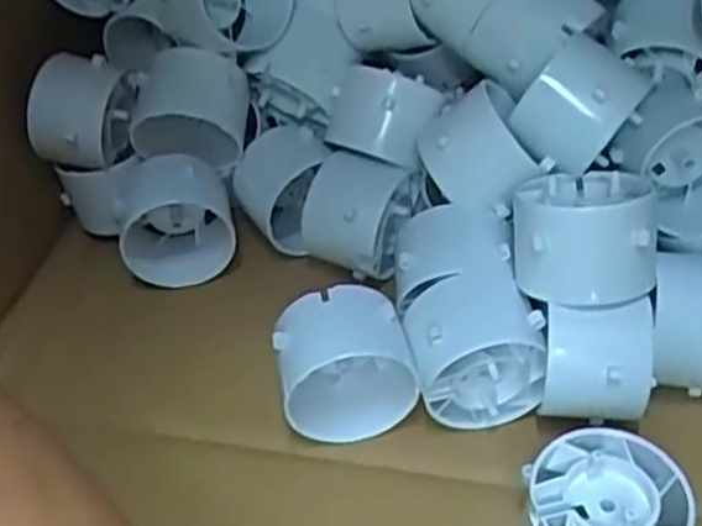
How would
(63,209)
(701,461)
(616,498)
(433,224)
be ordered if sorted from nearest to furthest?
(616,498)
(701,461)
(433,224)
(63,209)

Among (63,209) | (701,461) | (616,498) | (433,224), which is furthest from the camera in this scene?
(63,209)

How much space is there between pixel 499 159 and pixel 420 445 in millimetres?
112

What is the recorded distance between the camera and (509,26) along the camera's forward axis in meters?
0.337

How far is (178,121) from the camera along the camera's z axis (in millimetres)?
363

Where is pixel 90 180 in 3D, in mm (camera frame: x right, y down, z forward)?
(-117, -37, 390)

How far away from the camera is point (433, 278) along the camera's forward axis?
32.2cm

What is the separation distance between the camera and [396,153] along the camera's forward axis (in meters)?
0.369

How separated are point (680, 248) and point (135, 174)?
0.228 metres

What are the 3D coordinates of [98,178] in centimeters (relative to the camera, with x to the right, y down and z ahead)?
(-11.3, -3.8, 38.7)

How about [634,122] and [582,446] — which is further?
[634,122]

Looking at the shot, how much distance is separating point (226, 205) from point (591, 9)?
0.583 feet

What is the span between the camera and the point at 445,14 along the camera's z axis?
13.54 inches

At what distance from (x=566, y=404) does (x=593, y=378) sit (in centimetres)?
1.6

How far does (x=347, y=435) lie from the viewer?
328 millimetres

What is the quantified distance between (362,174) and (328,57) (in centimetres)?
5.5

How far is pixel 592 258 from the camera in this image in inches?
11.79

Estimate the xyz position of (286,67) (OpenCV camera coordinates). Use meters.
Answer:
(-0.028, -0.084, 0.376)

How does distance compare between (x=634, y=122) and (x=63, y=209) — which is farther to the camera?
(x=63, y=209)

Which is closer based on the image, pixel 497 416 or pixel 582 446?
pixel 582 446

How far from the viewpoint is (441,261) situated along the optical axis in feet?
1.069

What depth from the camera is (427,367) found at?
308 mm

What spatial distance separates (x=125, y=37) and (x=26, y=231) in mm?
122
